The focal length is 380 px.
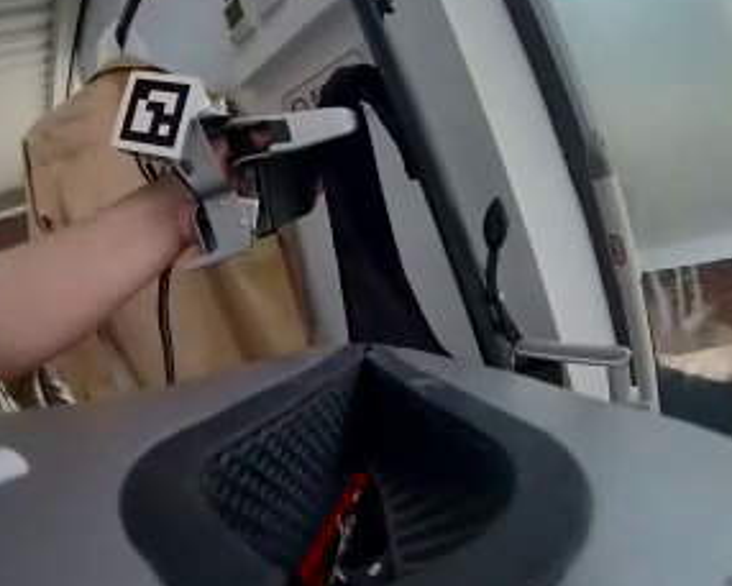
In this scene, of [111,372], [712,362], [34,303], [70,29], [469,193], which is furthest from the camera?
[70,29]

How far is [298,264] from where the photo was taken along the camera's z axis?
35.06 inches

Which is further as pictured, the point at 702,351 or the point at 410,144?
the point at 702,351

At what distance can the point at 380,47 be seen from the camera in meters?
0.260

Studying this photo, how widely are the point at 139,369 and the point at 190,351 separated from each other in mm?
103

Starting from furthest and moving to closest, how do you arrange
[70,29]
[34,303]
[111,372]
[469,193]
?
[70,29]
[111,372]
[469,193]
[34,303]

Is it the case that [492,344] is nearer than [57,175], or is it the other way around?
[492,344]

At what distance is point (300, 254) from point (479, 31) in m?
0.602

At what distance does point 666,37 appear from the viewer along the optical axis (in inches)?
18.27

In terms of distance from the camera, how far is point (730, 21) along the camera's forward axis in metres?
0.380

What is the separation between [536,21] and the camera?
509 mm

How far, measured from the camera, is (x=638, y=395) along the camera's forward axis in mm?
358

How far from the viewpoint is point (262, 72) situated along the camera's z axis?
2.212 feet

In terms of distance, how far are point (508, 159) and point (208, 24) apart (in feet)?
2.431

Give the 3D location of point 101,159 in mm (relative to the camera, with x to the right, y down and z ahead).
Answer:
(-511, -220, 631)

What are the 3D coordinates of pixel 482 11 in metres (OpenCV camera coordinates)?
(0.185, -0.428, 0.475)

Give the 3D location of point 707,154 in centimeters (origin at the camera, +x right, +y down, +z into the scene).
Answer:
(63.0, -20.5, 53.3)

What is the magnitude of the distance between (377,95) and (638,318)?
30.9 cm

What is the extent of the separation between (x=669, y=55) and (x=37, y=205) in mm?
1159

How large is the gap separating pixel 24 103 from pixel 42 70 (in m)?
0.517

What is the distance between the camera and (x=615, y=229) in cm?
29.5

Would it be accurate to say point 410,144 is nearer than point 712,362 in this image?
Yes

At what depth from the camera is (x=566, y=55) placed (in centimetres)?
56.7
